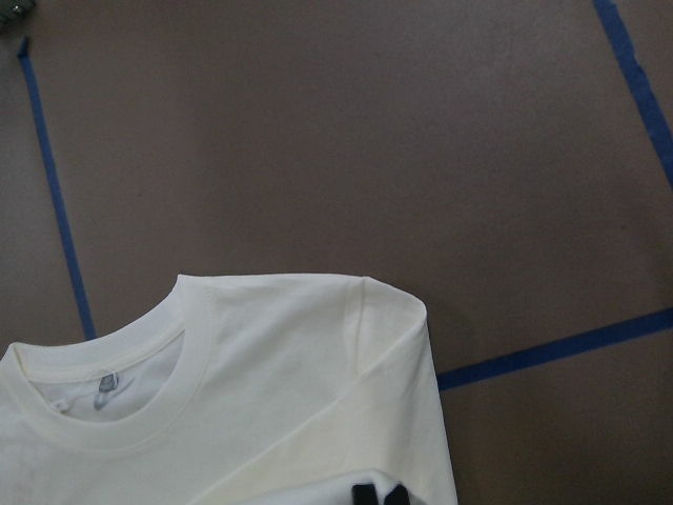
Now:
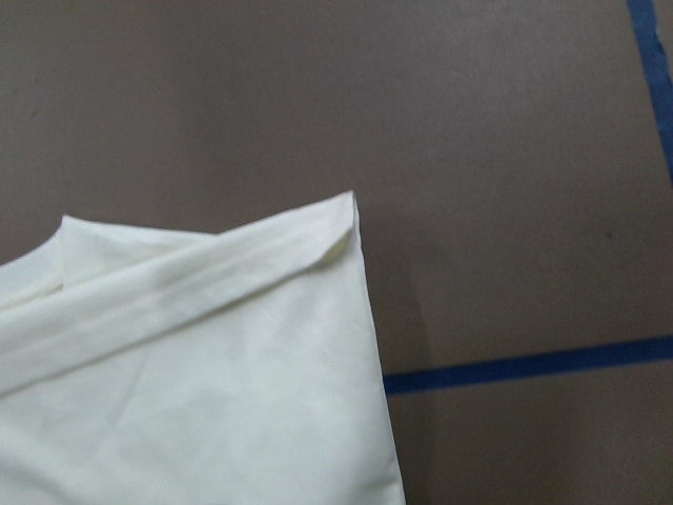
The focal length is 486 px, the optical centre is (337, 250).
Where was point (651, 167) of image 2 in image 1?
[645, 247]
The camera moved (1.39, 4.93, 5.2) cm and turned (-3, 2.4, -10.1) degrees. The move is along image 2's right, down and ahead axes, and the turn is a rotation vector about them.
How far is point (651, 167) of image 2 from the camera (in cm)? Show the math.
In image 1: (645, 247)
Lens distortion: small
With the camera's turn undone = (645, 247) rotated by (3, -2.4, 10.1) degrees = (615, 273)
Disparity in y = 273 - 167 = 106 px
Pixels from centre = 273 - 250 = 23 px
Depth = (focal length * move down - pixels from centre * move ahead) / disparity = (486 * 4.93 - 23 * 5.2) / 106 = (2395.98 - 119.6) / 106 = 2276.38 / 106 = 21.5 cm
